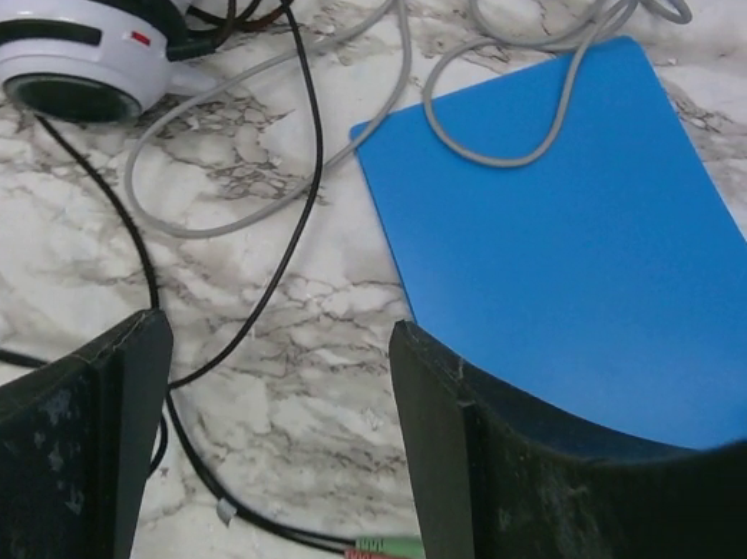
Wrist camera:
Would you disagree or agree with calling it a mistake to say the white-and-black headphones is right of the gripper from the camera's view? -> agree
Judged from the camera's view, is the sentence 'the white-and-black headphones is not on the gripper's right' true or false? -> true
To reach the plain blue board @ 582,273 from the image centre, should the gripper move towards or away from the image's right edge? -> towards
